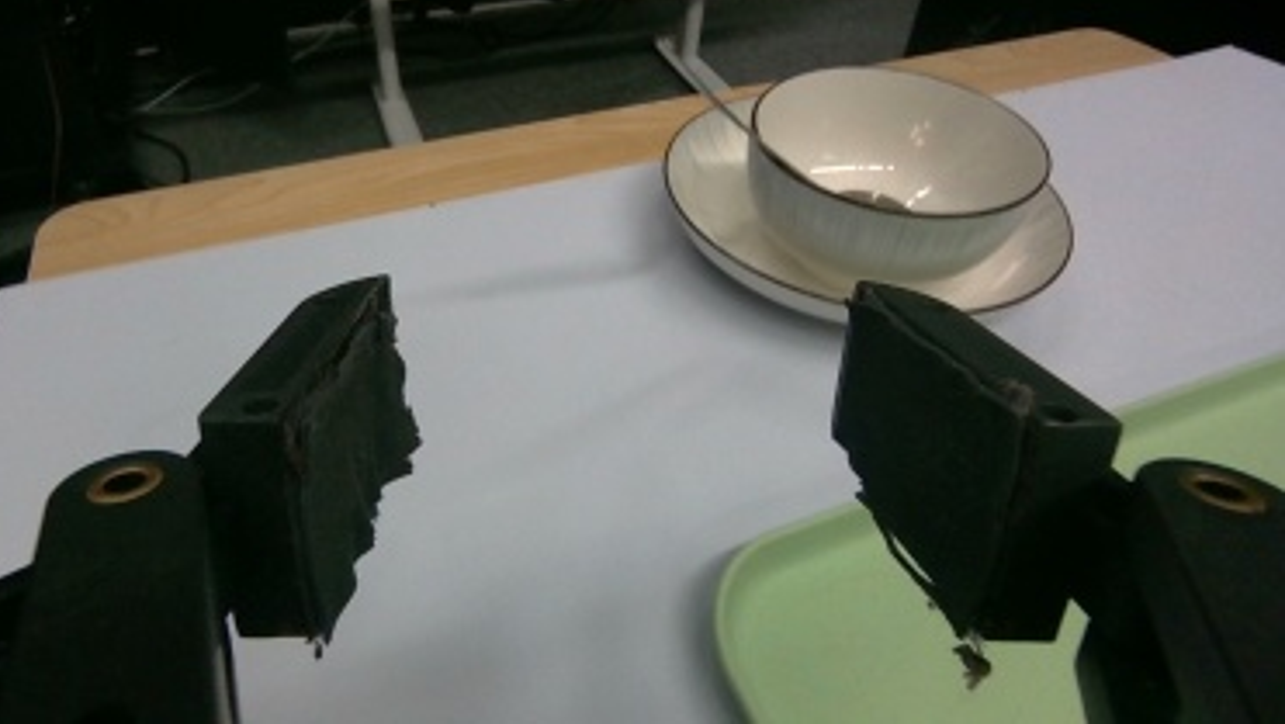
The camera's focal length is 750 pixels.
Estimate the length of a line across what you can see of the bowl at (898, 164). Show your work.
Actual span ≈ 11.1 cm
Edge pixels: (749, 173), (1047, 173)
Apparent span = 1047 - 749 = 298 px
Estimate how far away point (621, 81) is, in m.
1.853
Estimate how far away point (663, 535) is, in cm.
24.9
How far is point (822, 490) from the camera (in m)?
0.263
